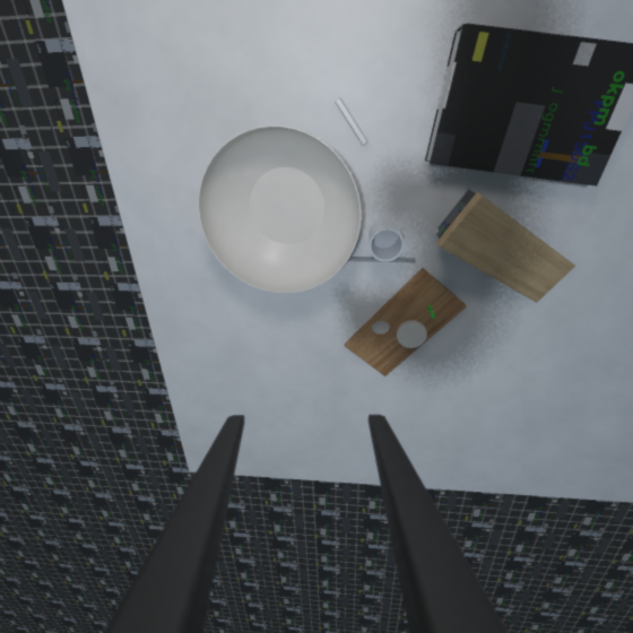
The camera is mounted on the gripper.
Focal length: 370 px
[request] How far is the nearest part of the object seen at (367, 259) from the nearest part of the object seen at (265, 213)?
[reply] 27 mm
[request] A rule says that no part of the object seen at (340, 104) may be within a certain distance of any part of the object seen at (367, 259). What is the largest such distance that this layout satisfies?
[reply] 127 mm
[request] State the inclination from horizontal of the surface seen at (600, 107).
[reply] 0 deg
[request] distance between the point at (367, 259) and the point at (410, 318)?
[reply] 100 mm
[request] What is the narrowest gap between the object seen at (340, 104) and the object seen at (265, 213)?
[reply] 37 mm
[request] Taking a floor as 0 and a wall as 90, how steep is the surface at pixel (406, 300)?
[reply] 0 deg
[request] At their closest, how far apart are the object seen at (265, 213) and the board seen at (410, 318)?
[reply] 96 mm
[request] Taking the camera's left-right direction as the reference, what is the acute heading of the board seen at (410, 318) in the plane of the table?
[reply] 52 deg
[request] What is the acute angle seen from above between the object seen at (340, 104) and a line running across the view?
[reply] 53 deg
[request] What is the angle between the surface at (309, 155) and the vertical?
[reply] 54 deg
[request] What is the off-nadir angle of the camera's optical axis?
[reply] 28 deg
